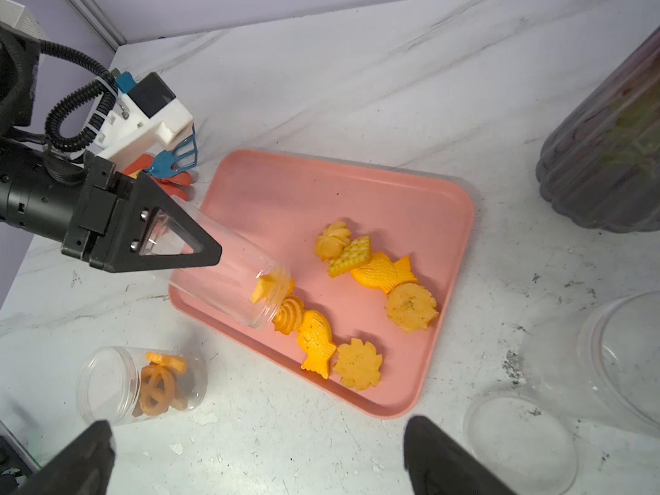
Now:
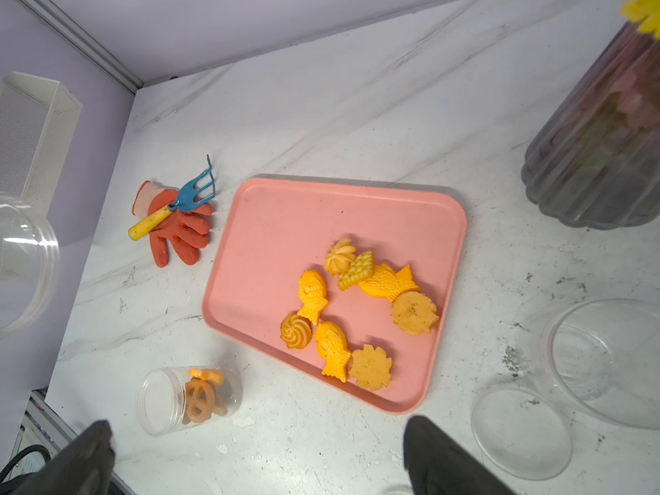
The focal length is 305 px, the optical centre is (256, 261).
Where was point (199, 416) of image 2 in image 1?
[153, 408]
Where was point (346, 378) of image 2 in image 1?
[328, 374]
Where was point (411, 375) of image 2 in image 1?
[402, 376]
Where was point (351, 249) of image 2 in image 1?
[346, 232]
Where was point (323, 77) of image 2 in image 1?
[327, 52]
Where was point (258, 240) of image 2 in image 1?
[241, 217]
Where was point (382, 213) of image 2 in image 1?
[382, 198]
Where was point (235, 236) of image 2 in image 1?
[215, 211]
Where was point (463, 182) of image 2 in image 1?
[471, 173]
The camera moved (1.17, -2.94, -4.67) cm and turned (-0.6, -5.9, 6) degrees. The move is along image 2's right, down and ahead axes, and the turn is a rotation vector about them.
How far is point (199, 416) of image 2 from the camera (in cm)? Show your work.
Same point in image 1: (153, 408)
Lens distortion: small, but non-square pixels can throw off triangulation
Estimated depth ≈ 35.9 cm
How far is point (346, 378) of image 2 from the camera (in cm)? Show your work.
Same point in image 1: (328, 374)
Lens distortion: small, but non-square pixels can throw off triangulation
Estimated depth ≈ 33.5 cm
